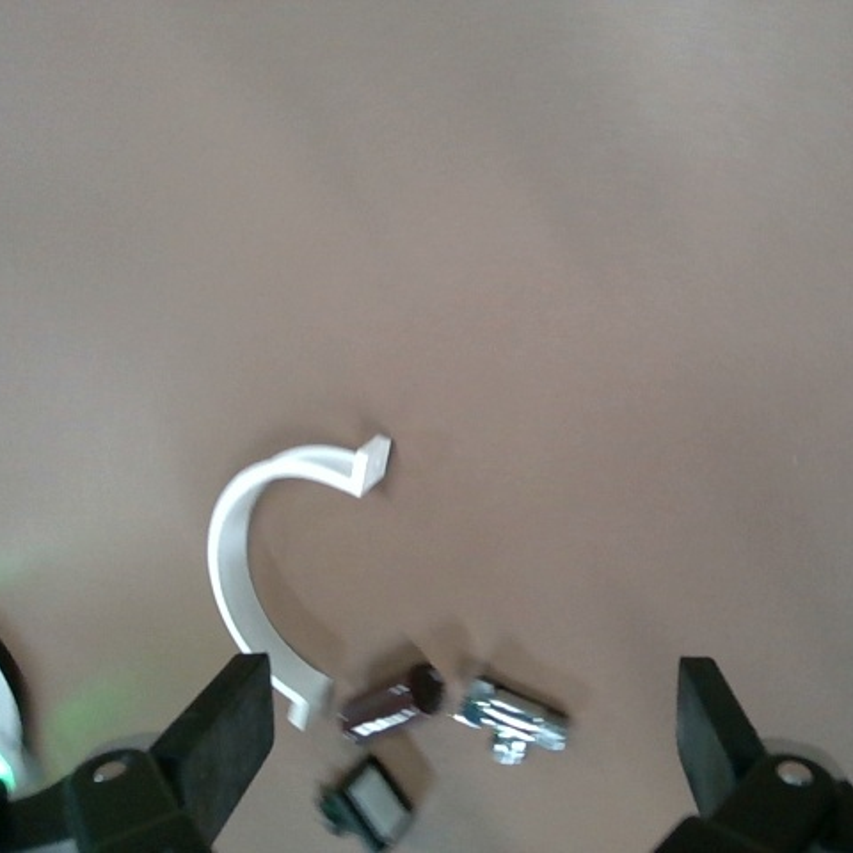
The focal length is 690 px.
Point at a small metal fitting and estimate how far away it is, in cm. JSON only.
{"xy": [521, 724], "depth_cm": 37.5}
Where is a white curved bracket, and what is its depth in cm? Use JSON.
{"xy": [352, 471], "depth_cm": 36.5}
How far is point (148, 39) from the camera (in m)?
0.363
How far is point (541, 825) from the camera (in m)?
0.408
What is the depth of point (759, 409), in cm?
30.2
